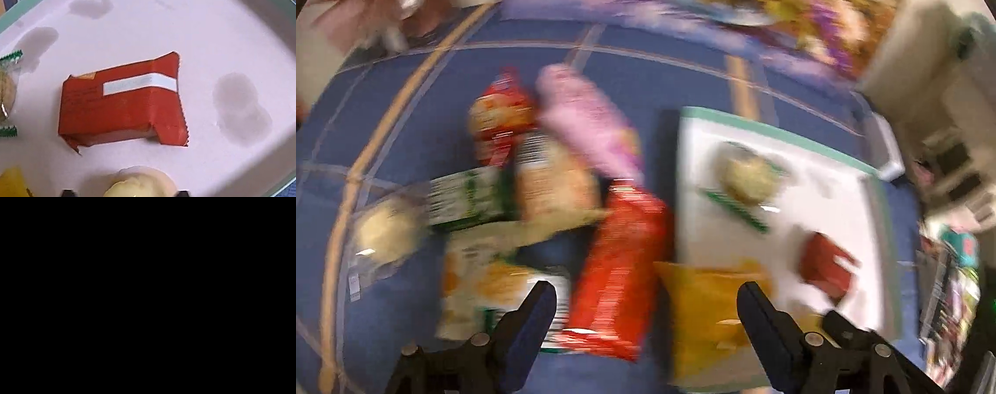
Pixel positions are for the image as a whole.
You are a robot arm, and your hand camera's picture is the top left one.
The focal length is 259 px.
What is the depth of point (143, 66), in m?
0.144
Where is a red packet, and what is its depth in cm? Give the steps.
Pixel: (122, 105)
Endpoints: (59, 113), (180, 99)
Span in the image = √((180 − 59)² + (113 − 99)²) = 122 px
Physical span ≈ 7.2 cm
Depth = focal length × physical span / span in the image = 259 × 7.2 / 122 = 15.3 cm
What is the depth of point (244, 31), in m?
0.157
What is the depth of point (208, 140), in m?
0.148
